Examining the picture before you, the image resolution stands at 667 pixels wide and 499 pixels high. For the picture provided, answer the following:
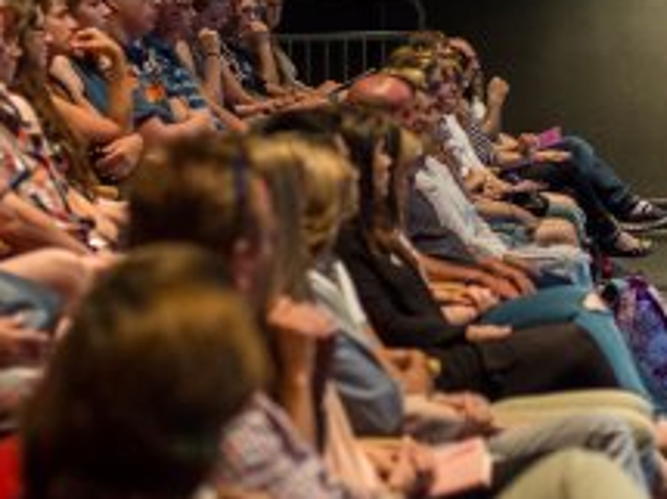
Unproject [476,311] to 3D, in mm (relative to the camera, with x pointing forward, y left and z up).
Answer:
(5669, -345, -150)

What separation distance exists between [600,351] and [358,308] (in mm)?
838

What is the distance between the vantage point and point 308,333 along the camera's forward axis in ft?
10.3

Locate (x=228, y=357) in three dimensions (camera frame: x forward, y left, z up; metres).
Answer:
(2.21, 0.10, -0.10)

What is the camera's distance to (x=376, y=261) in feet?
16.1

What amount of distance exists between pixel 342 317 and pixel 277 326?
100 cm

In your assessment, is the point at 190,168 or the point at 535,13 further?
the point at 535,13

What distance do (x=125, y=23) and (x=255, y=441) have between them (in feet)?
15.2

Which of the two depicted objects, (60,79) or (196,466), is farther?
(60,79)

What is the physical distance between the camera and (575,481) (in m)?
3.37

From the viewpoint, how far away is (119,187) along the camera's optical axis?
6.18 meters

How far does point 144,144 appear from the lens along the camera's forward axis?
20.8ft

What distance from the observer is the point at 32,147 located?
508 centimetres

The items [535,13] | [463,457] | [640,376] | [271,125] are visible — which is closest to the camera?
[463,457]

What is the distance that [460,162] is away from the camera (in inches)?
347

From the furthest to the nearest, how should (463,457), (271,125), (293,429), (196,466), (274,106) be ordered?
(274,106) > (271,125) > (463,457) > (293,429) > (196,466)

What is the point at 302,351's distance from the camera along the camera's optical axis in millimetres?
3145

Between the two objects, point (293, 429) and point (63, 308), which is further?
point (63, 308)

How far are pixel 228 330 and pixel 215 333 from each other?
0.02m

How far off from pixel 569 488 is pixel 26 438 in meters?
1.31

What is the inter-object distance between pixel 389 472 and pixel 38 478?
1389 millimetres

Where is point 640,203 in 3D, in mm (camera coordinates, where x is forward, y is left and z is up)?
(10709, -1408, 213)

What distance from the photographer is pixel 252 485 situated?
9.39 feet
